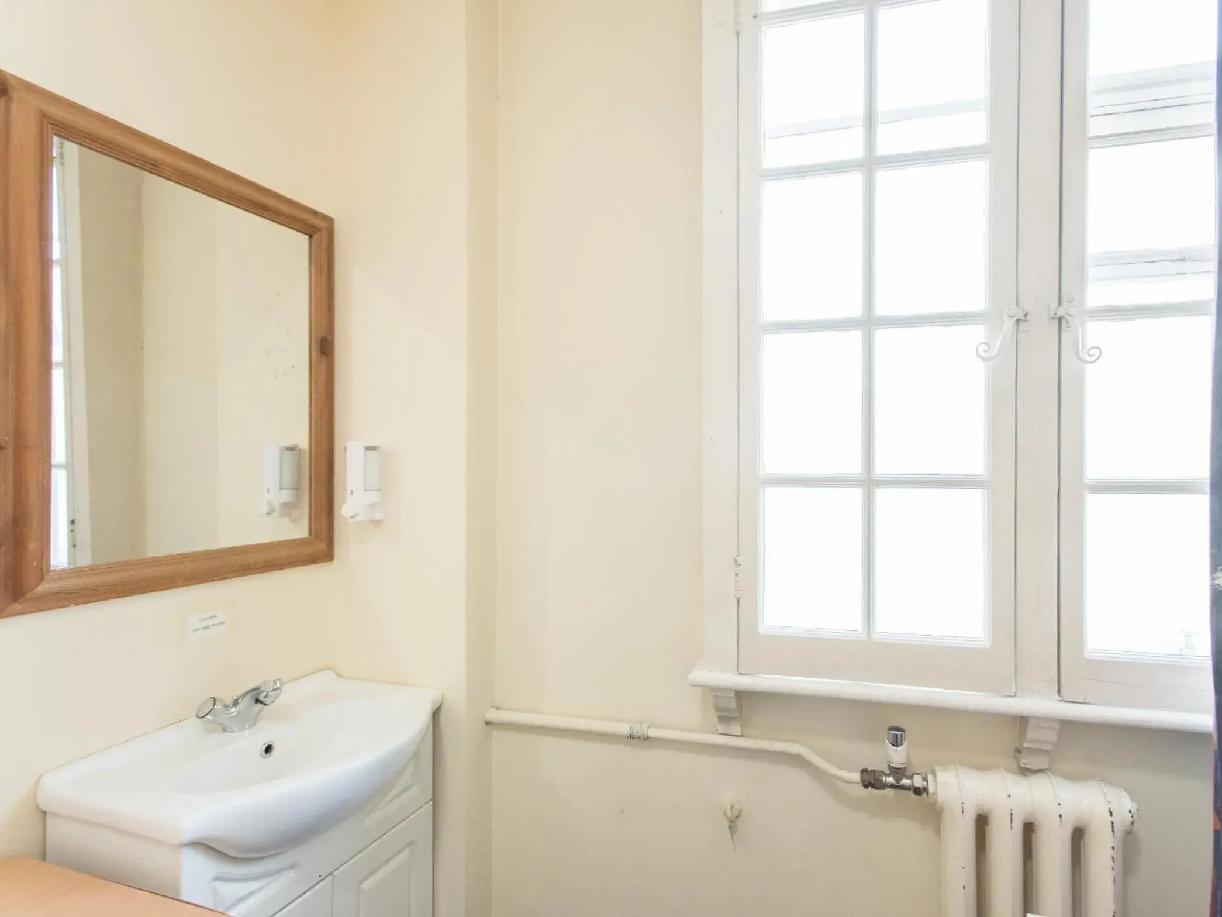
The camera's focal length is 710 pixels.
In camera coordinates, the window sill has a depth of four feet.
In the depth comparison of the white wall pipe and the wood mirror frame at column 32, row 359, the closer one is the wood mirror frame.
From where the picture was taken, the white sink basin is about four feet away.
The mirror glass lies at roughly four feet from the camera.
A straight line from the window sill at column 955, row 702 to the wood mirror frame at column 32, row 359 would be five feet long.
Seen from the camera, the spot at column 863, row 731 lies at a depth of four feet.
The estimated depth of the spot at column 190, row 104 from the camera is four feet.
